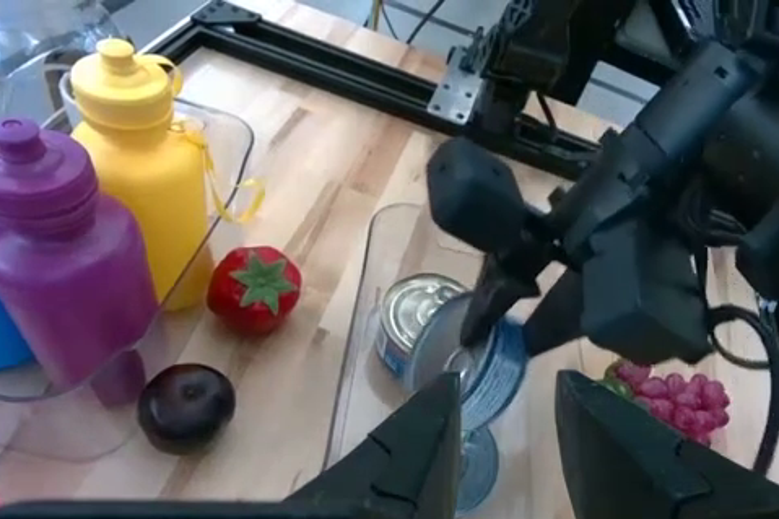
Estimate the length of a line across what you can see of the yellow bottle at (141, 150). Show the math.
Physical size: about 18.9 cm
Endpoints: (103, 40), (195, 303)
Apparent size = sqrt((195 - 103)^2 + (303 - 40)^2) = 279 px
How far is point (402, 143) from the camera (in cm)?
61.9
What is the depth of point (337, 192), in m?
0.539
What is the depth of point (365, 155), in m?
0.588
